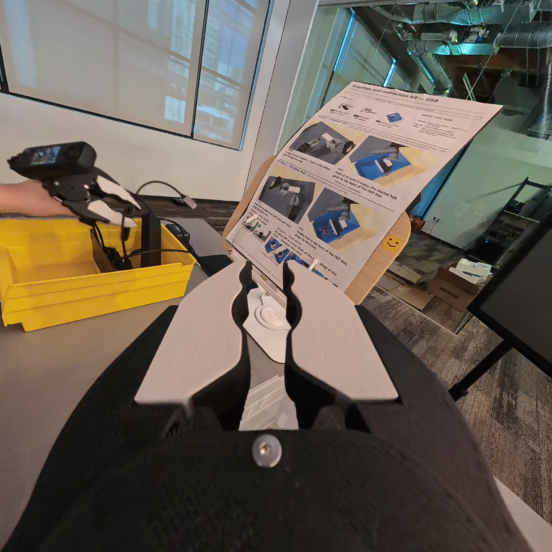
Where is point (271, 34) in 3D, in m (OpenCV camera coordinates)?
(-0.049, -2.754, 2.851)

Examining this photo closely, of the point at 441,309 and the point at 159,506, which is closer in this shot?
the point at 159,506

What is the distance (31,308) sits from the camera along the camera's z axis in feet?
1.202

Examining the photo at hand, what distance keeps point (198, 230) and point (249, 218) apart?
44.0 centimetres

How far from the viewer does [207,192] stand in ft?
11.186

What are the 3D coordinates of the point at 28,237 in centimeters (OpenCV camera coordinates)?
(-47.7, -7.5, 47.0)

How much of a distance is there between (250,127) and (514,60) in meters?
4.112

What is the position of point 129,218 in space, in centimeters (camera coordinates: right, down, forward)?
(-28.8, -11.3, 48.5)

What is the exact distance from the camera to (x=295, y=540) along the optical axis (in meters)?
0.040

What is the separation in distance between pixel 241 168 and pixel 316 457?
152.59 inches

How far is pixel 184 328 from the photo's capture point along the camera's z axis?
0.084 m

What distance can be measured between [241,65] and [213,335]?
3.760 metres

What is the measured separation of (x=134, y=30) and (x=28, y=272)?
2839 mm

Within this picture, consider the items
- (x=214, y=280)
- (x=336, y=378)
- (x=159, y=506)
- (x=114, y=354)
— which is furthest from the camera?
(x=114, y=354)

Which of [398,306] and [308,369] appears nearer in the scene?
[308,369]

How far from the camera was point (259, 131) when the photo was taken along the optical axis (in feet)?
11.141

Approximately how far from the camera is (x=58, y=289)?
37.3 cm

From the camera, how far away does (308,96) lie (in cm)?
320.1

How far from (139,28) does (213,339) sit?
3.274 metres

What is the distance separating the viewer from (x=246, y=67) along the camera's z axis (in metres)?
2.936

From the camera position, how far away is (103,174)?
45.6 cm

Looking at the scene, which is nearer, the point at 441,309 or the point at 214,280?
the point at 214,280

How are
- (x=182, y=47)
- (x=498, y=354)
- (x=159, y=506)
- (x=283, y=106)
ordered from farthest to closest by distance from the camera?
(x=283, y=106), (x=182, y=47), (x=498, y=354), (x=159, y=506)
